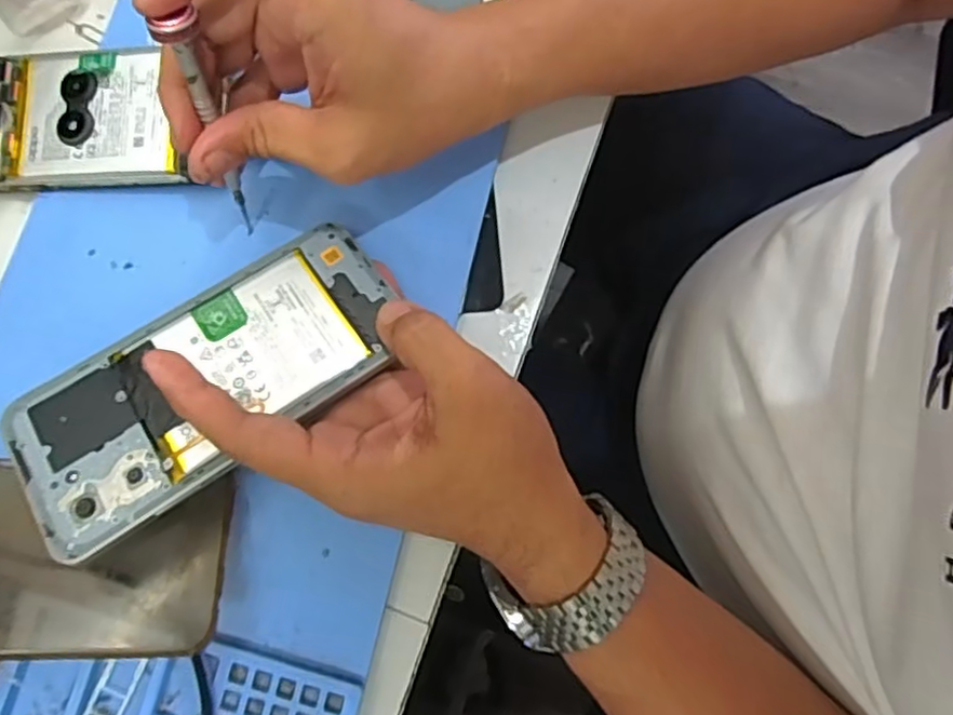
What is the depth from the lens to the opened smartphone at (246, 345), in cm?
29.9
